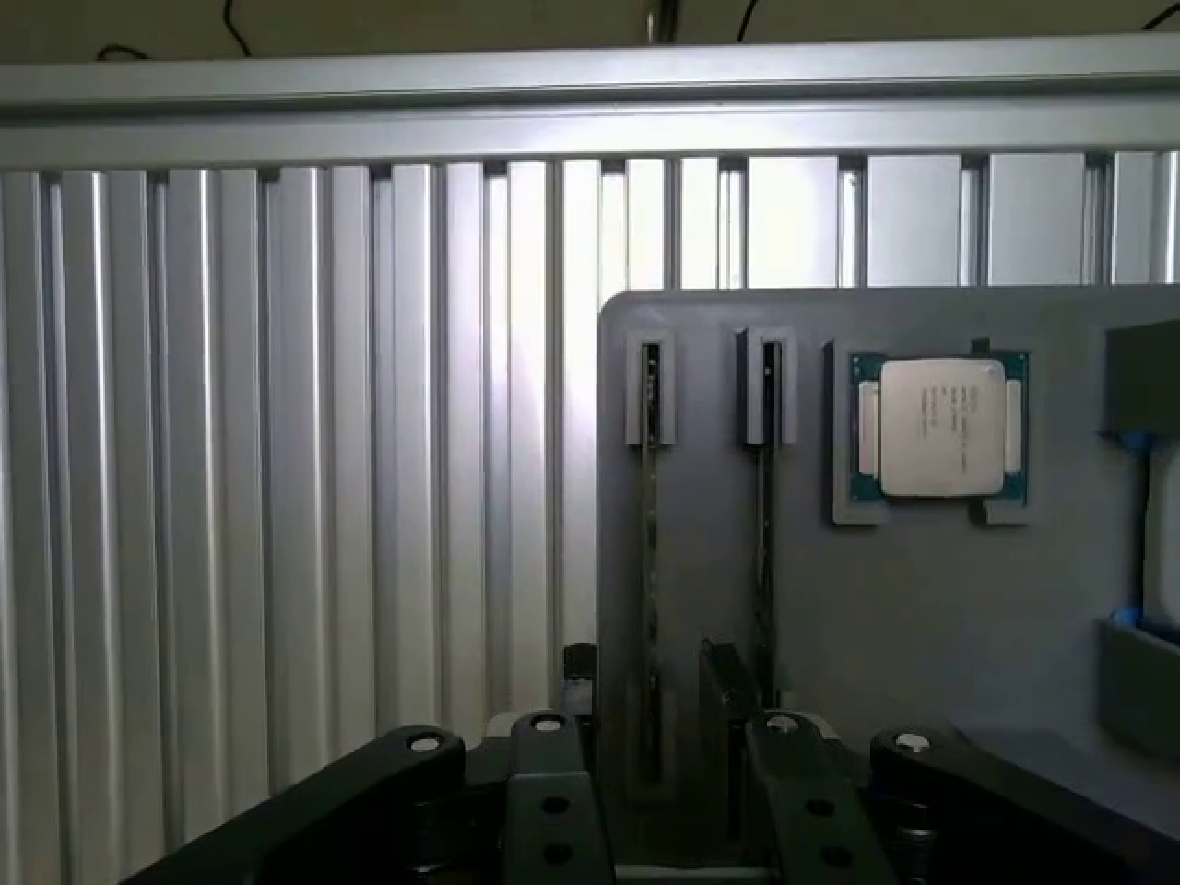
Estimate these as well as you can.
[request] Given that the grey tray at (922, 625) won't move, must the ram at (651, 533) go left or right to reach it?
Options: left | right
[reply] right
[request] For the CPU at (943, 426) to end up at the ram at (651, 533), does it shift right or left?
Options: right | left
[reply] left
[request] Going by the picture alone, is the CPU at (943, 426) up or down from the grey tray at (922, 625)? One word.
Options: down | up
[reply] up
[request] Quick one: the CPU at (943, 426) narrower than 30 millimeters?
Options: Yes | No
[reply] No
